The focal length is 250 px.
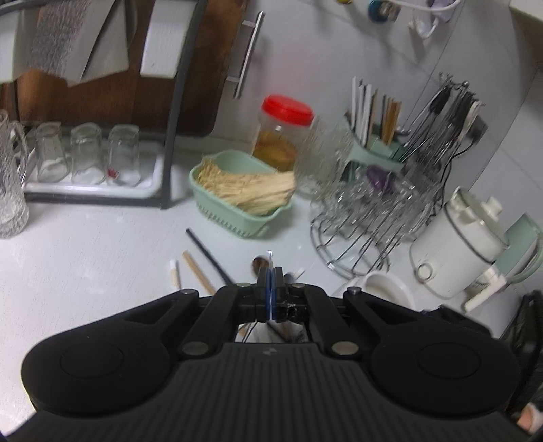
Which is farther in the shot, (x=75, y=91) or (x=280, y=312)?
(x=75, y=91)

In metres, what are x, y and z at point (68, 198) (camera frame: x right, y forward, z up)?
(-0.302, 0.288, 0.024)

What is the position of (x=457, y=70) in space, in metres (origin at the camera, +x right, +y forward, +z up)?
(0.506, 0.464, 0.390)

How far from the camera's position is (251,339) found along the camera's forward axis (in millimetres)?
262

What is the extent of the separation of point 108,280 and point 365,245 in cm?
41.2

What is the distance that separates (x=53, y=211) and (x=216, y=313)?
362 mm

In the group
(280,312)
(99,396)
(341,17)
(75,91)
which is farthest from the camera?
(341,17)

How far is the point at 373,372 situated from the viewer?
0.156 feet

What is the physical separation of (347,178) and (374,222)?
0.365 feet

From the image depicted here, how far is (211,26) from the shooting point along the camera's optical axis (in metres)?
0.298

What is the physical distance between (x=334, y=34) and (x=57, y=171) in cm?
54.0

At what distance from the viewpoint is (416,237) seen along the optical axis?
55.6 cm

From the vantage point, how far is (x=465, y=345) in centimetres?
4.8

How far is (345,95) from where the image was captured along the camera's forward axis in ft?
1.577

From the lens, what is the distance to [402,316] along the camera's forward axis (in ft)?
0.242

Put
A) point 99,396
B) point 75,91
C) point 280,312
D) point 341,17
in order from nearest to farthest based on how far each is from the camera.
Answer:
point 99,396 < point 280,312 < point 75,91 < point 341,17

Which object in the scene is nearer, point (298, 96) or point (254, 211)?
point (254, 211)

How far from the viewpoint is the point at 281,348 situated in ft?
0.196

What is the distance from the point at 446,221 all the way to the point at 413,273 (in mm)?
130

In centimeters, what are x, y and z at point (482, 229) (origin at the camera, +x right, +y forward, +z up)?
(37.3, 33.1, -2.7)

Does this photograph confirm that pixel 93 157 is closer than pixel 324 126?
Yes

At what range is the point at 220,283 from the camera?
307 millimetres

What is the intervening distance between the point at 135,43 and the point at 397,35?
0.494m
